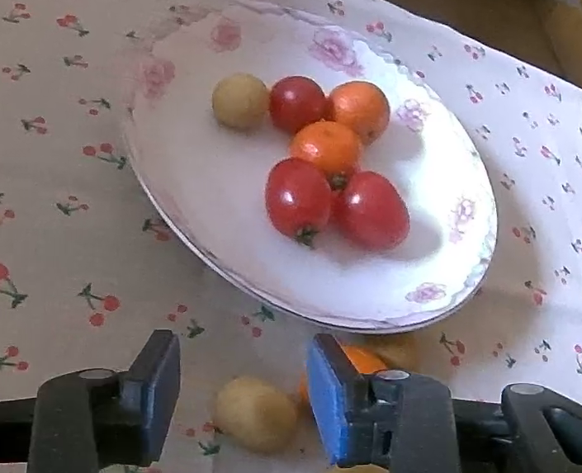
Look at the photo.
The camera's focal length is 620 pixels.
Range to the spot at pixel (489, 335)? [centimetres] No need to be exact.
30 cm.
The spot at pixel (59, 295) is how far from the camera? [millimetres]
214 mm.
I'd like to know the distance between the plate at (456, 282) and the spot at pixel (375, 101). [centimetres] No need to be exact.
10 cm.
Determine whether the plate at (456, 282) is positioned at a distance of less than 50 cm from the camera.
Yes.
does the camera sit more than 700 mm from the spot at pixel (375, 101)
No.
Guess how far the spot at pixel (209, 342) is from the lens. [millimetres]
232 mm.
